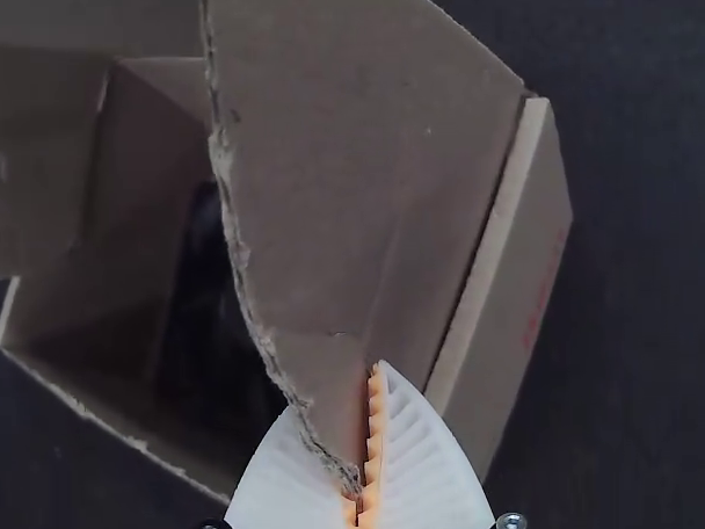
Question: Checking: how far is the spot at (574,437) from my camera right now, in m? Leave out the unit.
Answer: 0.21

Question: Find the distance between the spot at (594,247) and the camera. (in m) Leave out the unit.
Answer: 0.23

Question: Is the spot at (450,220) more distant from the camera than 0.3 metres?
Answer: No.

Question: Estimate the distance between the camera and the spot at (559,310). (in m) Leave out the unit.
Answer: 0.23

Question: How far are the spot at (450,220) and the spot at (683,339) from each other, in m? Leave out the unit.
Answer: 0.12

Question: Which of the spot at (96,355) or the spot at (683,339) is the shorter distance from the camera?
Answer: spot at (683,339)

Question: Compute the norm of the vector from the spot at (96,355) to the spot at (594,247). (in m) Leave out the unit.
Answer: 0.21

